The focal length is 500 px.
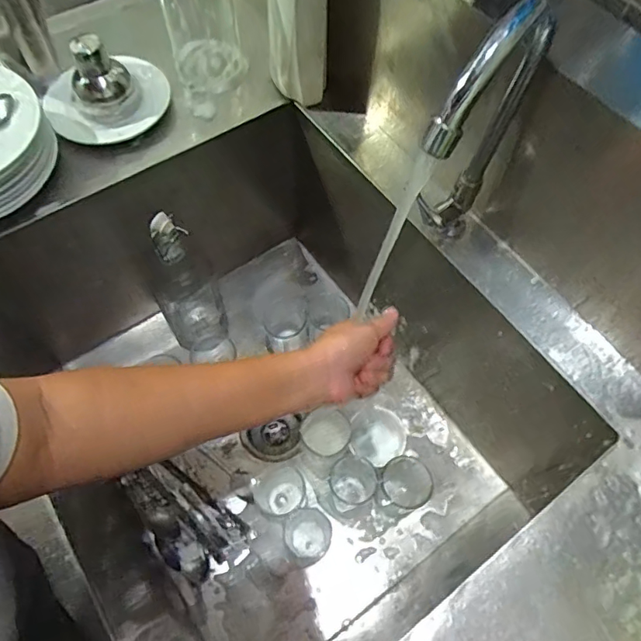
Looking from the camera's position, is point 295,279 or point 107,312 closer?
point 107,312

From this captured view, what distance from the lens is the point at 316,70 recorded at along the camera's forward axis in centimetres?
66.8

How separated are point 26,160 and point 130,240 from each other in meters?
0.189

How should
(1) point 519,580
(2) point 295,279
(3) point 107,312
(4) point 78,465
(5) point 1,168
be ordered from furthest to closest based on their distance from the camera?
(2) point 295,279, (3) point 107,312, (5) point 1,168, (1) point 519,580, (4) point 78,465

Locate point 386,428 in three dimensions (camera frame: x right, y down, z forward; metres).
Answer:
(0.098, 0.159, 0.737)

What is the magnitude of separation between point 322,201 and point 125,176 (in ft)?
1.188

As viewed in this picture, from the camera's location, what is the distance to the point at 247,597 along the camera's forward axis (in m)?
0.676

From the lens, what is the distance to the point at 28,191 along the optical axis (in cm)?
56.1

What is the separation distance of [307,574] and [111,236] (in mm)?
545

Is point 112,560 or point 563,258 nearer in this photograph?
point 563,258

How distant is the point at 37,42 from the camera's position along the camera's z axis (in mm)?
631

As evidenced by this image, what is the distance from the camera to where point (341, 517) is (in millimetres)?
721

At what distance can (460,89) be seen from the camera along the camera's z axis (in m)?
0.306

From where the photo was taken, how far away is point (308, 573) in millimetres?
699

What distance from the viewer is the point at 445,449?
2.581ft

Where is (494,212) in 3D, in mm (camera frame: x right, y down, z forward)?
(200, -125, 577)

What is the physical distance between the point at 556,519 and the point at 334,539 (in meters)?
0.358

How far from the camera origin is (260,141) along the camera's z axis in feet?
2.375

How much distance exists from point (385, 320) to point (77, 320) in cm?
56.6

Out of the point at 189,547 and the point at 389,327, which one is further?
the point at 189,547

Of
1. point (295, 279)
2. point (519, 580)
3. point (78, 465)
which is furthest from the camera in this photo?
point (295, 279)

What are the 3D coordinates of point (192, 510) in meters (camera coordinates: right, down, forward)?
(-0.182, 0.270, 0.713)

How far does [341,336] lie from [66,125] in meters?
0.470
